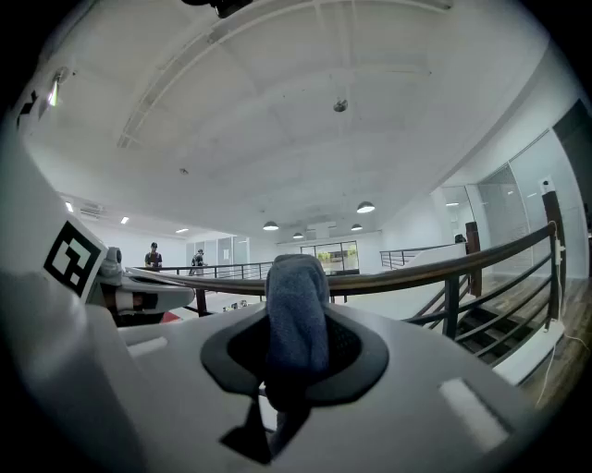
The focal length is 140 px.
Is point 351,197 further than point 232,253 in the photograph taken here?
No

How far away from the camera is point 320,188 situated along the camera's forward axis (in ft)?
14.51

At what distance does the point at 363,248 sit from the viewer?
293.03 inches

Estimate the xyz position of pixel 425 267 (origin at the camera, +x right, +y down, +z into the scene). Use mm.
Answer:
(503, 139, 443)

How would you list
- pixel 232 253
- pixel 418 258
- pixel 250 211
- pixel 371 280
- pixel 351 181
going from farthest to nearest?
1. pixel 232 253
2. pixel 250 211
3. pixel 351 181
4. pixel 418 258
5. pixel 371 280

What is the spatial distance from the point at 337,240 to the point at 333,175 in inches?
196.22

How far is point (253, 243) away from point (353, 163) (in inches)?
203.78

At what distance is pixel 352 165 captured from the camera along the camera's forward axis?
3.49 meters

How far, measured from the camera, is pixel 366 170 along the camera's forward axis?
3.65m

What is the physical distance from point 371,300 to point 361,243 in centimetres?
635.3

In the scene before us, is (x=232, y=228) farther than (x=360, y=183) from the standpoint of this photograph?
Yes

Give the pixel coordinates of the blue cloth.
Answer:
(297, 305)

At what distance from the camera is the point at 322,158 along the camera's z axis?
320.4cm

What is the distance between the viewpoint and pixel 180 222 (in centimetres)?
305.3

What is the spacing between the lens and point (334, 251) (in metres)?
8.07

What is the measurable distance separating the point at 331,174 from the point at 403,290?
131.59 inches

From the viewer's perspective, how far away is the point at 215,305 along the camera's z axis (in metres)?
3.37

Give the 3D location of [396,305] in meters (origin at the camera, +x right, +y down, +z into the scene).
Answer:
(1.323, 0.995, 1.570)
